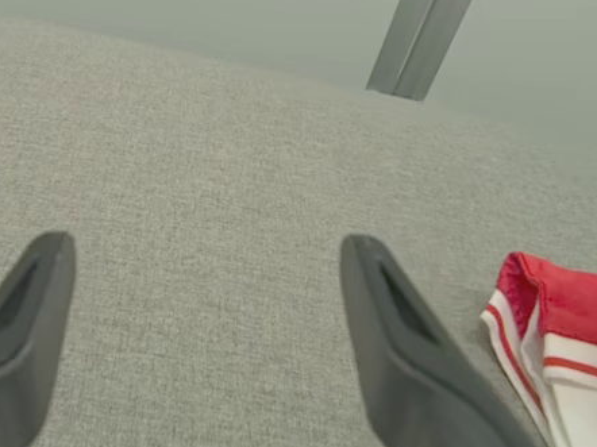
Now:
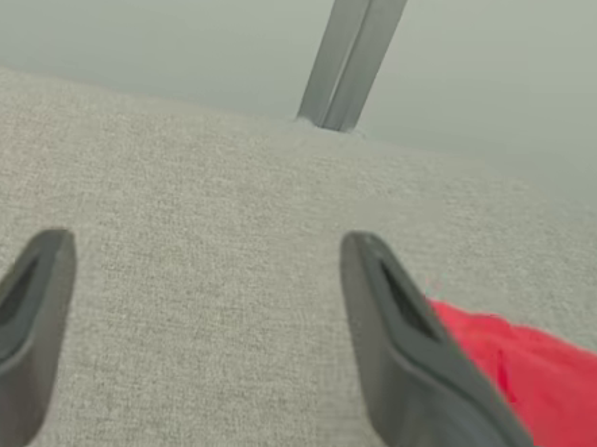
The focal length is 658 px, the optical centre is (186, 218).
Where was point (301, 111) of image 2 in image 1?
[372, 79]
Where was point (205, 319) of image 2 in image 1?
[312, 270]
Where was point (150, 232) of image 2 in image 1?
[254, 190]
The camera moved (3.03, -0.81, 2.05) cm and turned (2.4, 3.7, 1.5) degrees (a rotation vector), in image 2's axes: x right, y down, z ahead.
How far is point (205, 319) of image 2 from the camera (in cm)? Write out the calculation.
Same point in image 1: (312, 270)
Lens distortion: small
With the camera's turn undone = (312, 270) rotated by (-2.4, -3.7, -1.5) degrees = (271, 294)
Disparity in x = 271 - 205 = 66 px
Pixels from centre = 271 - 186 = 85 px
Depth = (focal length × move right - pixels from centre × move ahead) / disparity = (658 × 3.03 - 85 × 2.05) / 66 = (1993.74 - 174.25) / 66 = 1819.49 / 66 = 27.6 cm
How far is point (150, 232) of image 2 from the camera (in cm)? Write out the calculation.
Same point in image 1: (254, 190)
Lens distortion: small
With the camera's turn undone = (254, 190) rotated by (-2.4, -3.7, -1.5) degrees = (211, 216)
Disparity in x = 211 - 150 = 61 px
Pixels from centre = 211 - 186 = 25 px
Depth = (focal length × move right - pixels from centre × move ahead) / disparity = (658 × 3.03 - 25 × 2.05) / 61 = (1993.74 - 51.25) / 61 = 1942.49 / 61 = 31.8 cm
